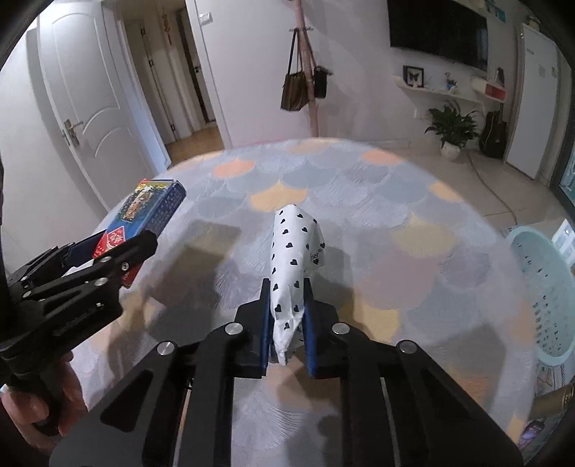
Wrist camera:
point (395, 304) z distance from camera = 13.7 cm.
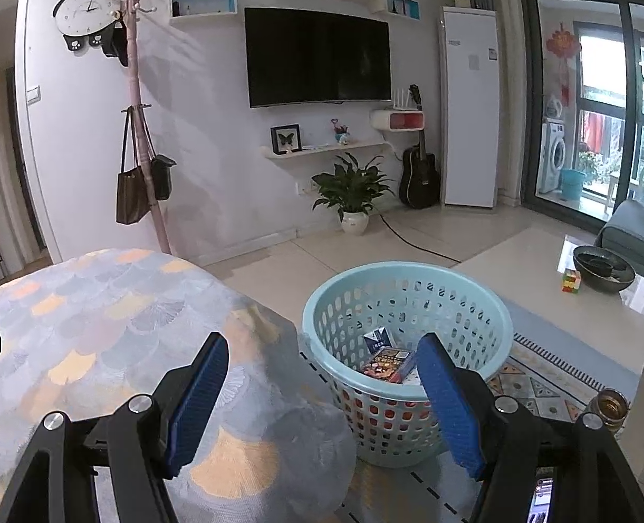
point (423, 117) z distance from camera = 228.1 cm.
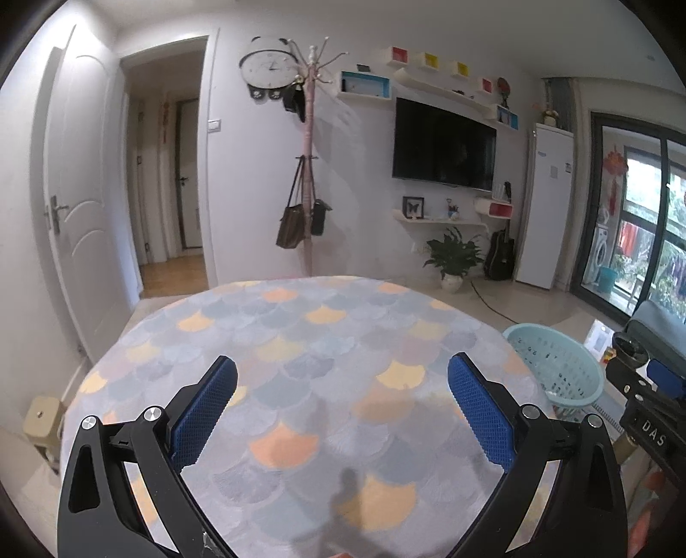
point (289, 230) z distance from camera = 147.5 cm.
